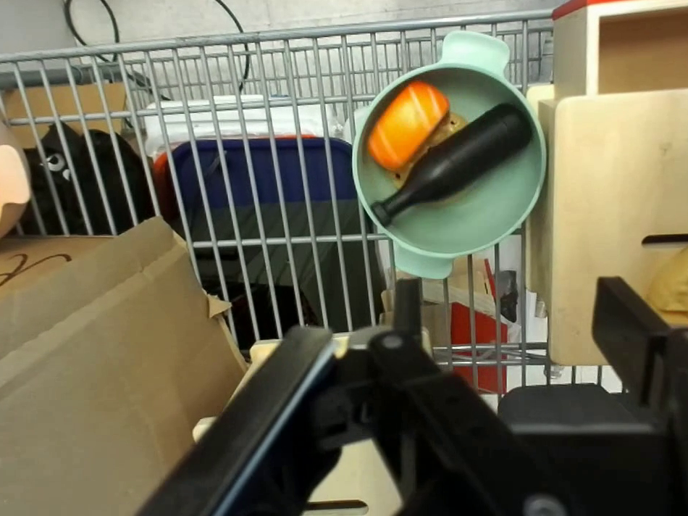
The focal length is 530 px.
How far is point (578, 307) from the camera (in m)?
0.289
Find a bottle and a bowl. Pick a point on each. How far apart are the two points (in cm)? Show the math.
Bottle: pixel (457, 161), depth: about 32.6 cm
Bowl: pixel (492, 220), depth: about 35.6 cm
Difference across the image: about 4.3 cm
Depth difference = 35.6 - 32.6 = 3.0 cm
Distance = sqrt(difference across the image^2 + depth difference^2) = sqrt(4.3^2 + 3.0^2) = 5.2 cm
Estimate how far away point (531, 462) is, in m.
0.075
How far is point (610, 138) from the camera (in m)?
0.257
